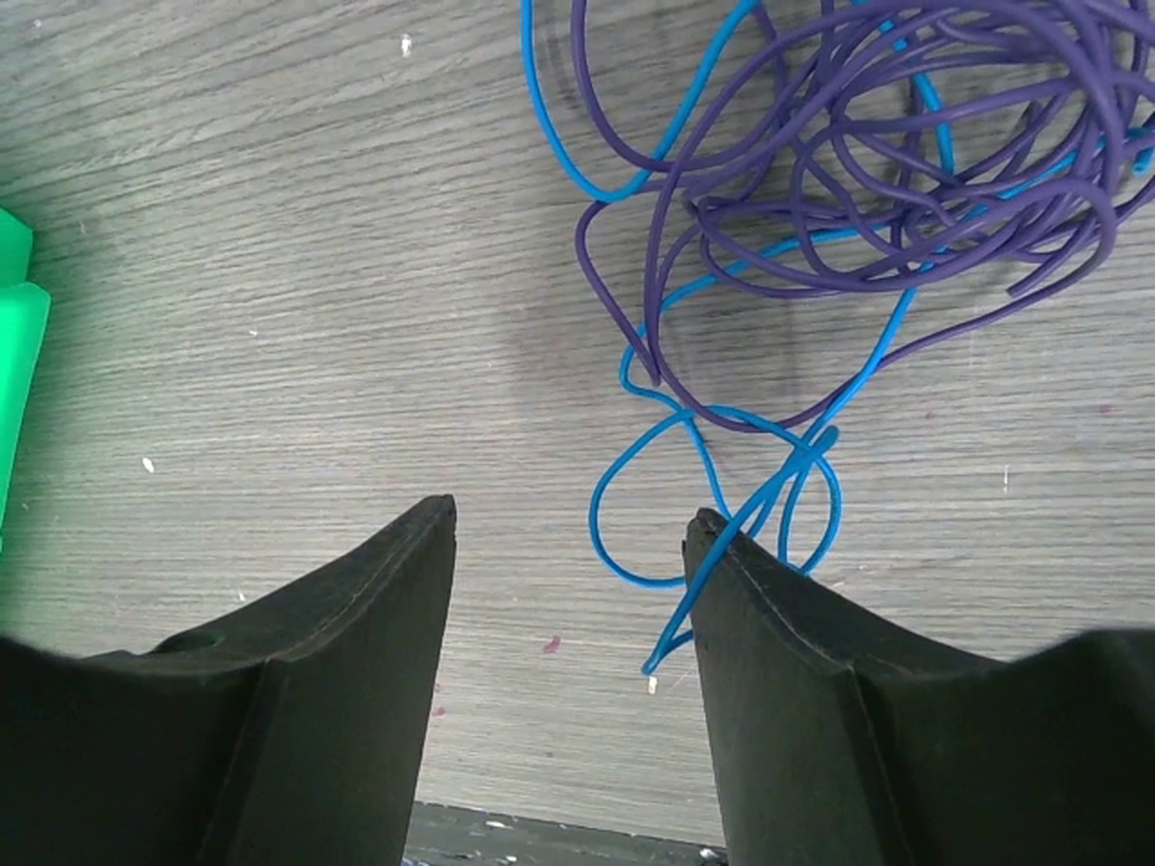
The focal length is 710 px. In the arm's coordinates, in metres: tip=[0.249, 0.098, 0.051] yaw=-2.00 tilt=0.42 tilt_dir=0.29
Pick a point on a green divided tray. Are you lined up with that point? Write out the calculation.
Green divided tray: pixel (22, 298)
Where the gripper would land: (612, 427)
Offset right in the picture ≈ -0.139 m
Offset up in the picture ≈ 0.032 m
Picture right, in the arm's axes = (cos(yaw), sin(yaw)) = (cos(-2.00), sin(-2.00)) = (-0.416, -0.909)
Picture up, in the arm's axes = (-sin(yaw), cos(yaw)) = (0.909, -0.416)
Move = offset right × picture right + offset up × picture up = -0.139 × (-0.416, -0.909) + 0.032 × (0.909, -0.416) = (0.087, 0.113) m
Target = tip + move = (0.249, 0.098) + (0.087, 0.113) = (0.336, 0.211) m
Distance to move = √(0.087² + 0.113²) = 0.143 m
Lined up (within 0.02 m)? 0.143 ≥ 0.02, so no
